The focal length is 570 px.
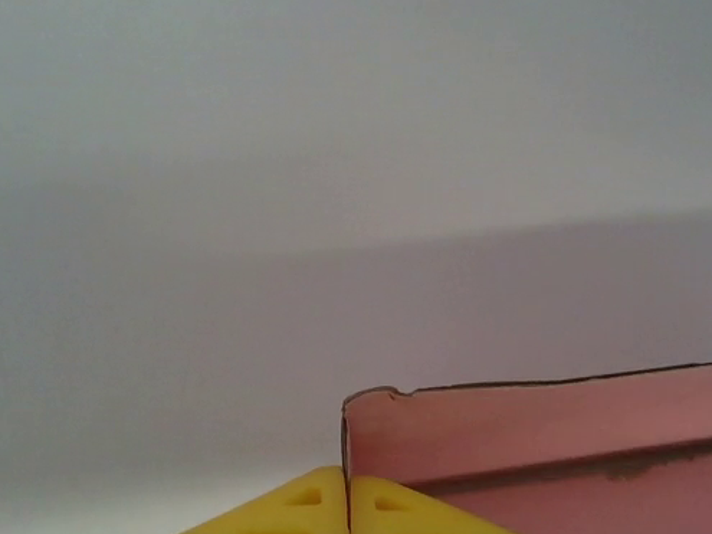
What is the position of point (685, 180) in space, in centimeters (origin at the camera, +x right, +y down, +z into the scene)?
(8.8, -2.3, 15.2)

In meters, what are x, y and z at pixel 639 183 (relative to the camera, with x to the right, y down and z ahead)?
(0.075, -0.022, 0.150)

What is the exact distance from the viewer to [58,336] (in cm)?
13.1

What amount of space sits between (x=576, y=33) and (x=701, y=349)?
90mm

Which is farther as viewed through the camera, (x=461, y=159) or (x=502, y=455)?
(x=461, y=159)

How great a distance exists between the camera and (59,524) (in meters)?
0.13

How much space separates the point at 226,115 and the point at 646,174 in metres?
0.11

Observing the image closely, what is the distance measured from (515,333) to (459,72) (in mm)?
68

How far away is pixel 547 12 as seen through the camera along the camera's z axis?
14.8cm

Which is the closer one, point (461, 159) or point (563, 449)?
point (563, 449)

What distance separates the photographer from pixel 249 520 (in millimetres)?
72

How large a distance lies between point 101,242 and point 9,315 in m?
0.03

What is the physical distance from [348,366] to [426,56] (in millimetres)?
80

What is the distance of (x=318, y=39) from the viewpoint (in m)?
0.14

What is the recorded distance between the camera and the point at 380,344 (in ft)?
0.46

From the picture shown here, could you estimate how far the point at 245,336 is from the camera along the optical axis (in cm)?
13.6

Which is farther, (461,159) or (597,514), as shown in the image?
(461,159)

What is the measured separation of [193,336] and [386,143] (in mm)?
67

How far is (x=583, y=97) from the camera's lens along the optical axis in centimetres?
14.9

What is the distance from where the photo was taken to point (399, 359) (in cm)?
14.0

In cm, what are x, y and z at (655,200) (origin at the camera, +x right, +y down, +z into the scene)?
(7.9, -1.7, 15.0)
